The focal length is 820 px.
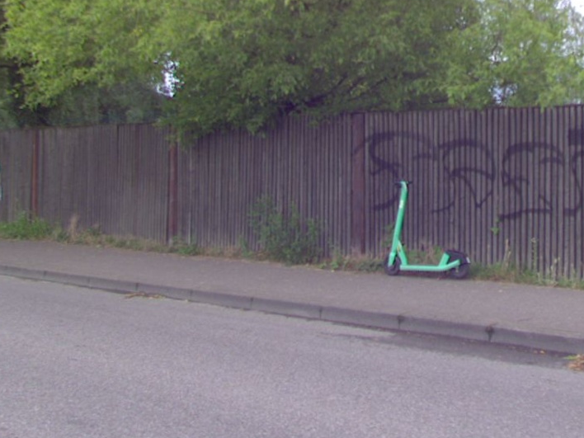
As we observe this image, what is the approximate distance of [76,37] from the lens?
1089 cm

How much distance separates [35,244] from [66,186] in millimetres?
1230

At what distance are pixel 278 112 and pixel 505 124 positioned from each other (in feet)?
12.3

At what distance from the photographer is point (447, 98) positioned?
11.1 meters

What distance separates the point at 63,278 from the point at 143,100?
4485 centimetres

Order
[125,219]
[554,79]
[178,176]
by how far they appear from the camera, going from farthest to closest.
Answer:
[125,219] → [178,176] → [554,79]

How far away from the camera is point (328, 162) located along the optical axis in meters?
11.7

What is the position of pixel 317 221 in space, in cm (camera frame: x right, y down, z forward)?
(37, 3, 1147)

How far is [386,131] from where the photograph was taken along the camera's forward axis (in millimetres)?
10979

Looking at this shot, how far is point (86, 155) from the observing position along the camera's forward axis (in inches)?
617

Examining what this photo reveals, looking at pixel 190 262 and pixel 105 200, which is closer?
pixel 190 262

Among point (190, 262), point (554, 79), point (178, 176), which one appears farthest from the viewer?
point (178, 176)

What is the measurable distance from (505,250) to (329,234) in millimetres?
2767

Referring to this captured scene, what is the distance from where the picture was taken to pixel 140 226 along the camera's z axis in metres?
14.7

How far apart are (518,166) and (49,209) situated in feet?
32.4

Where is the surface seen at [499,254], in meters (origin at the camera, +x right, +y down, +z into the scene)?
(2.55, 0.44, 9.94)

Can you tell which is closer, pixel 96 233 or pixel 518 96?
pixel 518 96

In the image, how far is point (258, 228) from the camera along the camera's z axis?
12.2 meters

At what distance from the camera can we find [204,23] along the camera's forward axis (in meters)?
9.38

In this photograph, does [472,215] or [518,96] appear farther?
[472,215]

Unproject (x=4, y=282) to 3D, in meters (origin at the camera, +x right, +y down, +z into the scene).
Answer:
(-3.80, 0.79, 11.89)

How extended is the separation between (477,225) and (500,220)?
1.15 ft

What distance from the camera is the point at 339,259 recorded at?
11209mm
